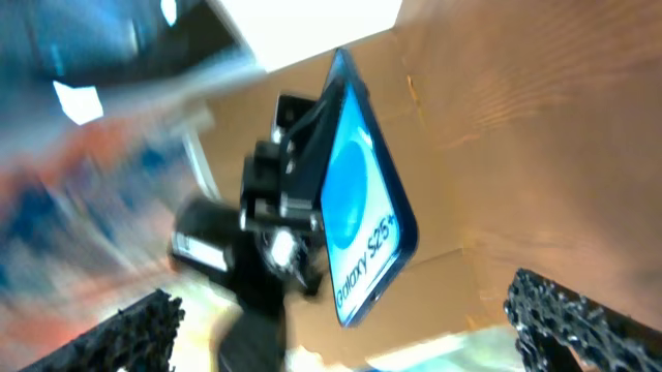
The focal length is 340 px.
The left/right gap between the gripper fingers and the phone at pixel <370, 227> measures 0.7in right.
